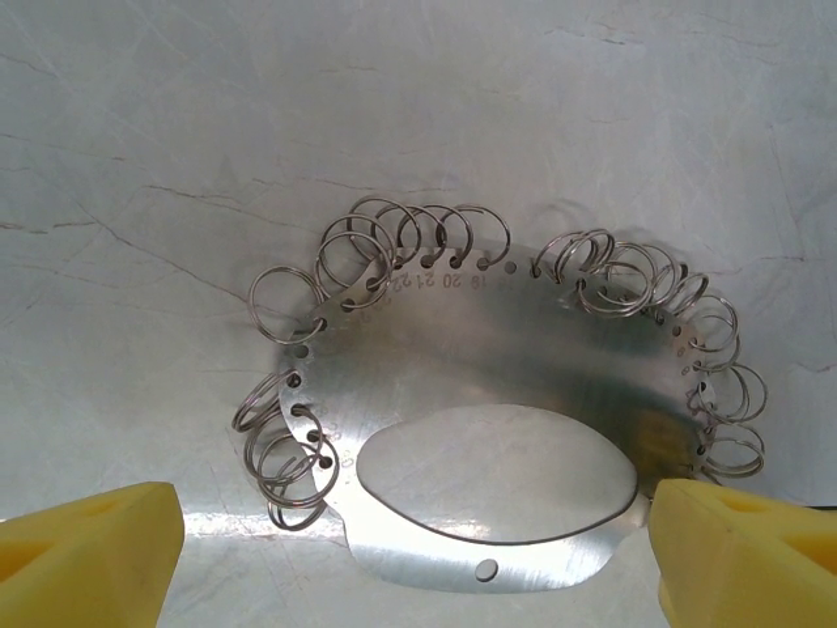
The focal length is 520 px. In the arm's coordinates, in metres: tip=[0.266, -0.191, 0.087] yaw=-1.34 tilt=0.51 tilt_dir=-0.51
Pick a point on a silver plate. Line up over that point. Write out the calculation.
Silver plate: at (454, 336)
Where the gripper would land: (332, 413)
Gap right in the image ≈ 0.040 m
Gap up in the image ≈ 0.021 m
Image right, in the arm's axes = (cos(yaw), sin(yaw)) = (cos(-1.34), sin(-1.34)) = (0.229, -0.973)
Image up, in the arm's axes = (-sin(yaw), cos(yaw)) = (0.973, 0.229)
Move = gap right × image right + gap up × image up = 0.040 × (0.229, -0.973) + 0.021 × (0.973, 0.229) = (0.030, -0.034) m
Goal = tip + move = (0.266, -0.191) + (0.030, -0.034) = (0.296, -0.225) m
Length of the move = √(0.030² + (-0.034)²) = 0.045 m
Lined up to begin with (within 0.02 m)? 0.045 ≥ 0.02, so no
